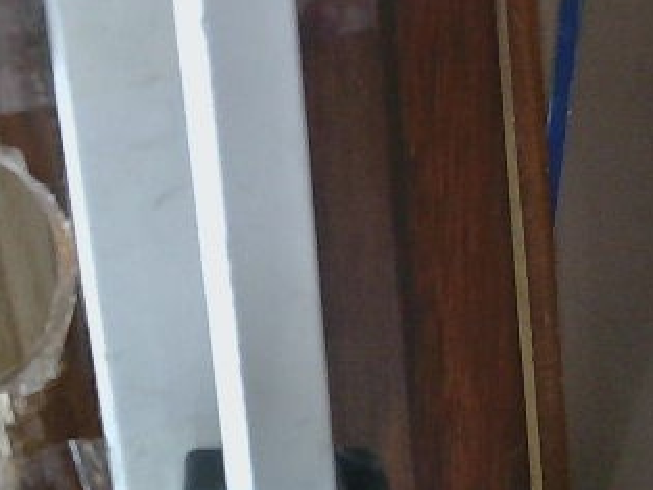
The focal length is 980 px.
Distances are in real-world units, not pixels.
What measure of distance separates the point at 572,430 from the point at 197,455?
20.5 centimetres

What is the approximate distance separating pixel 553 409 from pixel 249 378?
21.2 centimetres

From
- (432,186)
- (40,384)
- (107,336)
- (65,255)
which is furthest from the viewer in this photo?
(432,186)

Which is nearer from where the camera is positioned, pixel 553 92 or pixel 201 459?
pixel 201 459

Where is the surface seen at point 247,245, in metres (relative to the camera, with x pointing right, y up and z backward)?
(-0.010, 0.000, -0.122)

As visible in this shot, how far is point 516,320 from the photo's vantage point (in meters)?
0.308

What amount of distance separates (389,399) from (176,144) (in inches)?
6.55

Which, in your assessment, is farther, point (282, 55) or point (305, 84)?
point (305, 84)

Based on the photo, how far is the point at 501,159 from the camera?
298 mm

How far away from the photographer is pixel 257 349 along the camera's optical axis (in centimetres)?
12.5

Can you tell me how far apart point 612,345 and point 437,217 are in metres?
0.066

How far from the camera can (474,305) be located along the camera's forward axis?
0.982ft

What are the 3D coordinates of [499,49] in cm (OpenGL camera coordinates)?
(5.0, 5.7, -29.2)

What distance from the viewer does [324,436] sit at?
131mm

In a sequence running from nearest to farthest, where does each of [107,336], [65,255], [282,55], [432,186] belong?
[282,55]
[107,336]
[65,255]
[432,186]

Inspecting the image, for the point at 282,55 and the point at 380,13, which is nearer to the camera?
the point at 282,55

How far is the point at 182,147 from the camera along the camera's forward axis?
0.140 m

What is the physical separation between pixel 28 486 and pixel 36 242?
0.191 ft

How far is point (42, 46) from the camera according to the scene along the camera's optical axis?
0.193 meters

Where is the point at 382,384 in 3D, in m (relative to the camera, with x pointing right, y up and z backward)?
(0.016, -0.041, -0.288)

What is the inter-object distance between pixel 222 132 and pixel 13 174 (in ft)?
0.357

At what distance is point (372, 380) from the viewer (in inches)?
11.29

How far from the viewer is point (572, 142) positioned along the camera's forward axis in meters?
0.298
